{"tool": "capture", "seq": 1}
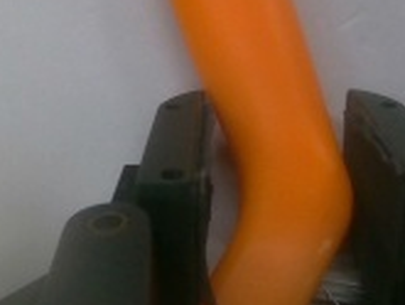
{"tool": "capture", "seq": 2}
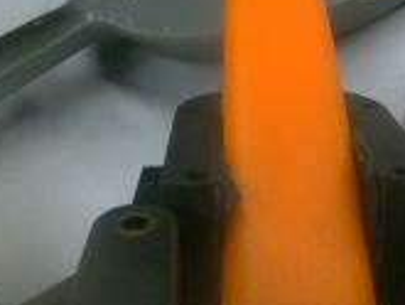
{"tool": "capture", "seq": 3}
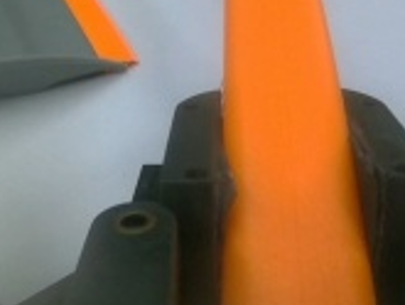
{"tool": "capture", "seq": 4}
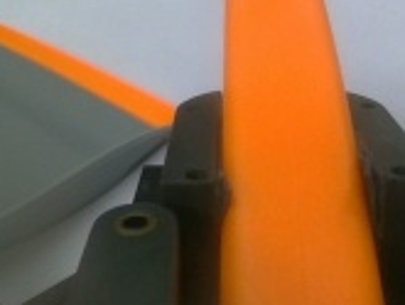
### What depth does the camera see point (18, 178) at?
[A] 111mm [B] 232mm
[B]

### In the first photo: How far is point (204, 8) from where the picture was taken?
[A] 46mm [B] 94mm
[B]

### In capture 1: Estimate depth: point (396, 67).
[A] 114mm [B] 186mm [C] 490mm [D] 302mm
[A]

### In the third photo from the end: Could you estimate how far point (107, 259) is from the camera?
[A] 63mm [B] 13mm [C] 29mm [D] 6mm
[A]

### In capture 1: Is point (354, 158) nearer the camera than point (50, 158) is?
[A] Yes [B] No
[A]

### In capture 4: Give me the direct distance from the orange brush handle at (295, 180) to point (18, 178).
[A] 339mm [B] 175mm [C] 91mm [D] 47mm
[B]

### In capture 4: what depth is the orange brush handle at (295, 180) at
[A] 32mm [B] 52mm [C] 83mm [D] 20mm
[C]

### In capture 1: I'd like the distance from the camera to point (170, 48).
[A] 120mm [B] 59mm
[A]

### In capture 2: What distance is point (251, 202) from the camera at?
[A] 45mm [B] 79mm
[B]

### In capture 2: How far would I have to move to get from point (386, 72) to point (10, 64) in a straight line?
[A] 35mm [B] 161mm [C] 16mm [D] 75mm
[B]

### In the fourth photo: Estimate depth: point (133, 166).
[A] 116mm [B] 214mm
[B]

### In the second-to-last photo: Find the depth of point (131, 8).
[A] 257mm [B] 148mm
[A]

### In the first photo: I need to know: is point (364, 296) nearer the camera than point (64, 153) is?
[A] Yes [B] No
[A]

